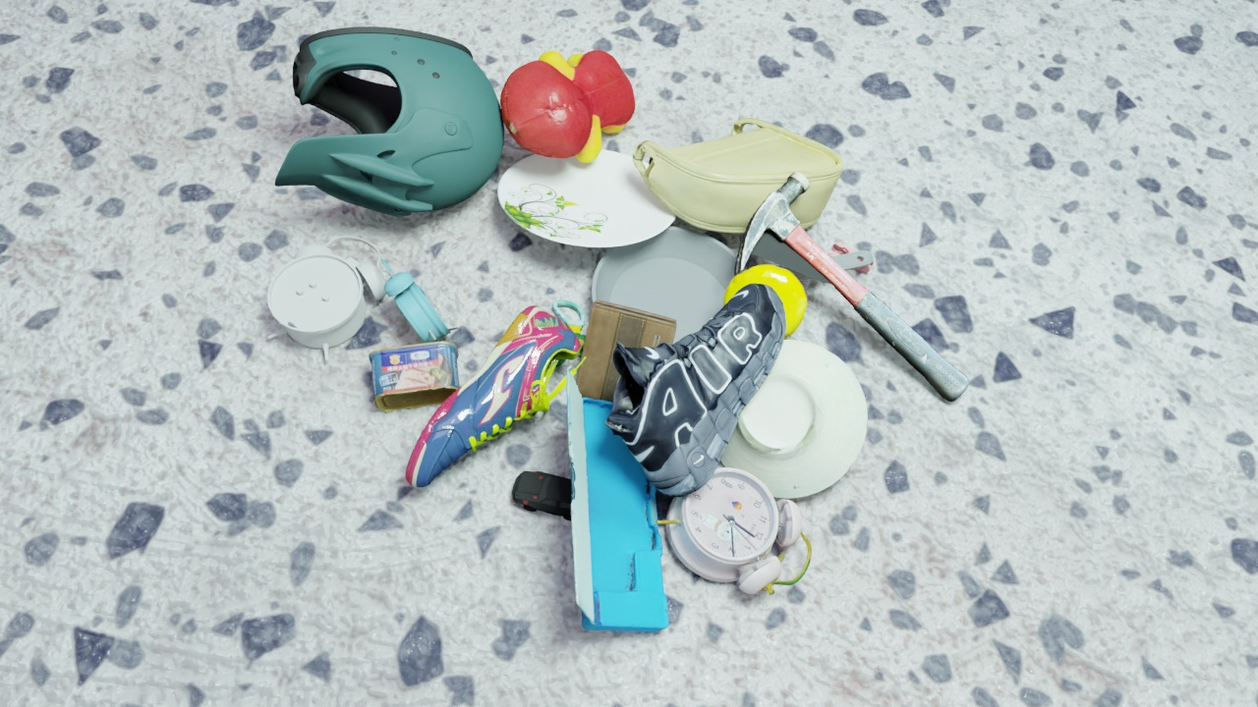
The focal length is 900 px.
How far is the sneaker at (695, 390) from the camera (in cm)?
94.4
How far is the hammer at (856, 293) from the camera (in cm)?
106.6
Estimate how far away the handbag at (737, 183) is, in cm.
114.9
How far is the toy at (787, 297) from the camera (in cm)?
102.9
